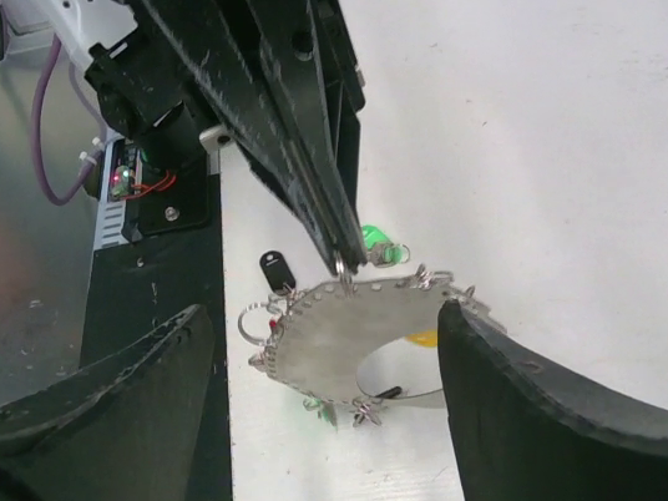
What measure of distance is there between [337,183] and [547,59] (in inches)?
18.77

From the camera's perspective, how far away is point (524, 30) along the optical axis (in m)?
0.60

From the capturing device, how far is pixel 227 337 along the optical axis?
446mm

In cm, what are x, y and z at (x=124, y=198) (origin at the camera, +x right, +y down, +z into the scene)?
(-21.3, -5.2, 54.2)

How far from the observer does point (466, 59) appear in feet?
1.94

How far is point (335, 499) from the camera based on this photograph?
0.37 meters

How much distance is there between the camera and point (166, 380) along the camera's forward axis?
10.2 centimetres

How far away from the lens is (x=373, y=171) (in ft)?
1.71

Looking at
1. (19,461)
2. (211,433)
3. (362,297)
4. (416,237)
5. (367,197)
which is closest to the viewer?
(19,461)

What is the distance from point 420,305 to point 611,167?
14.33 inches

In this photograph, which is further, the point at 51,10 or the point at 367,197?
the point at 367,197

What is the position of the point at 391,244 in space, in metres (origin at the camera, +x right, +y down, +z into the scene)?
(0.050, -0.005, 0.470)

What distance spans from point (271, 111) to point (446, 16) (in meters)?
0.52

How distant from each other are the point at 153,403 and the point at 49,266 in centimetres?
47.8

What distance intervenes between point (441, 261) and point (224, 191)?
22.2cm

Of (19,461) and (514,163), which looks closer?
(19,461)

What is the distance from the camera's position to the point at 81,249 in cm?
51.4

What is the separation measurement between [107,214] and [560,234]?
1.399ft

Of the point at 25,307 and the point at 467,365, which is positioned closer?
the point at 467,365

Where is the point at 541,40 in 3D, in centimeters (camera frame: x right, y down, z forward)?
(22.8, -23.1, 59.0)

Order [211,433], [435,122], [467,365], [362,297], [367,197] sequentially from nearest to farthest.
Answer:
[467,365] < [362,297] < [211,433] < [367,197] < [435,122]

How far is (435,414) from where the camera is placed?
0.39 metres

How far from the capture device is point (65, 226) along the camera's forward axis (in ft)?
1.75
